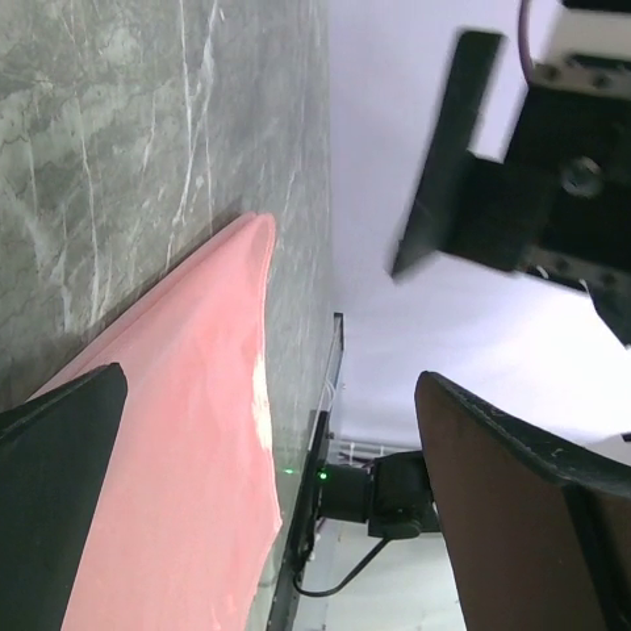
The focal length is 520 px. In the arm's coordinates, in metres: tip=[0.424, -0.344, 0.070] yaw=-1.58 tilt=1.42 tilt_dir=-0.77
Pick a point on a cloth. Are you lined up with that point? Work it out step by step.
Cloth: pixel (187, 522)
Spot straight below the gripper: (96, 370)
Gap right in the picture ≈ 0.079 m
Gap up in the picture ≈ -0.087 m
Picture right, in the arm's axes = (cos(yaw), sin(yaw)) = (cos(-1.58), sin(-1.58)) = (-0.009, -1.000)
Picture up, in the arm's axes = (-sin(yaw), cos(yaw)) = (1.000, -0.009)
Move = gap right × picture right + gap up × picture up = 0.079 × (-0.009, -1.000) + (-0.087) × (1.000, -0.009) = (-0.088, -0.078) m
New position = tip + move = (0.424, -0.344) + (-0.088, -0.078) = (0.336, -0.422) m
Distance to move = √((-0.088)² + (-0.078)²) = 0.118 m
Lined up (within 0.02 m)? 0.118 ≥ 0.02, so no
